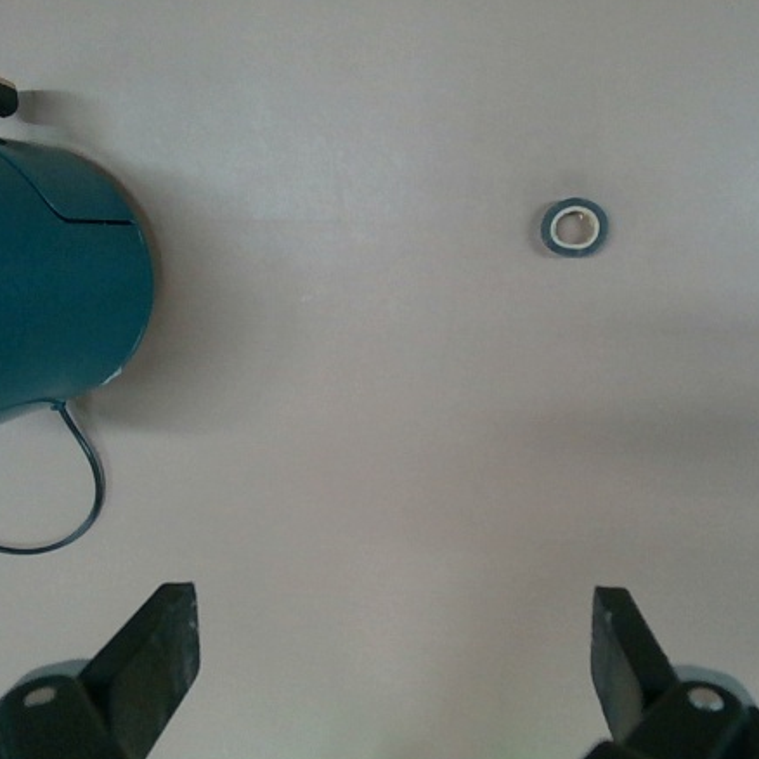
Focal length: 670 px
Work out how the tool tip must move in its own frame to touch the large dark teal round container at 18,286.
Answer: left by 25.2 centimetres, up by 9.6 centimetres, forward by 26.2 centimetres
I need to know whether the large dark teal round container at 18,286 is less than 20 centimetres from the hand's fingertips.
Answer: nope
